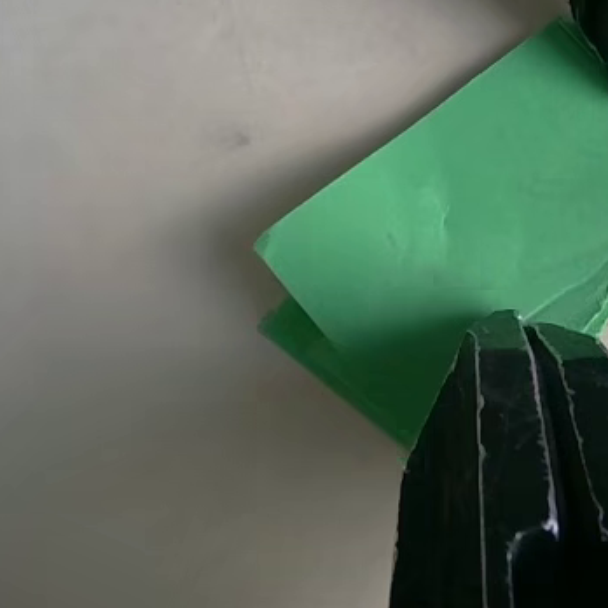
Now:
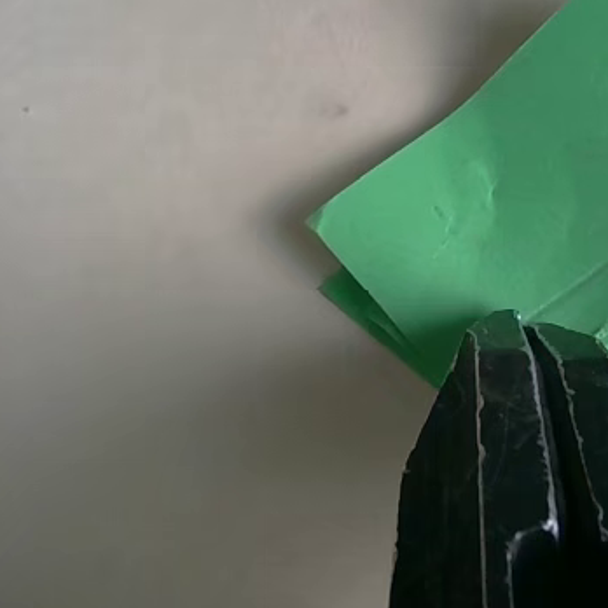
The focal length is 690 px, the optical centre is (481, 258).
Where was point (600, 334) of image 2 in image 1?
hidden
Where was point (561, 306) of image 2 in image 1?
hidden
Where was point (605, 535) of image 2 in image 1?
on the gripper
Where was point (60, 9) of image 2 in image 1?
out of view
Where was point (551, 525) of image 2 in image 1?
on the gripper
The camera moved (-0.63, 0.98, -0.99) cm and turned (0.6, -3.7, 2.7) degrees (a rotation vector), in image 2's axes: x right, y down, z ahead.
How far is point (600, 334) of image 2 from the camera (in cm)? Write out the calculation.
Match in image 1: hidden, so can't triangulate
Estimated depth ≈ 10.8 cm
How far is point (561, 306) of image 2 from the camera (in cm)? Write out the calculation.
Match in image 1: hidden, so can't triangulate
Estimated depth ≈ 10.9 cm
